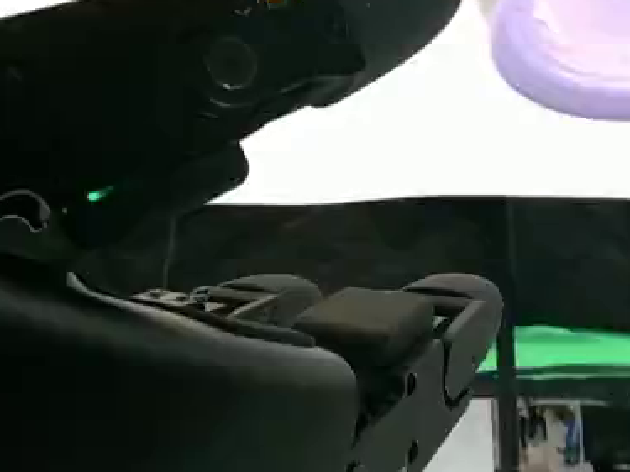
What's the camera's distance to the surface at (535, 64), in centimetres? 31.4 centimetres
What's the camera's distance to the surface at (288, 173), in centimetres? 51.7 centimetres
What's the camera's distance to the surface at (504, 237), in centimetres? 86.3 centimetres
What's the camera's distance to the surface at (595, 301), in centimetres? 83.4 centimetres
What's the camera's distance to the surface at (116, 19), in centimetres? 7.4 centimetres
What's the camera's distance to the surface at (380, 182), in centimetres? 53.2 centimetres
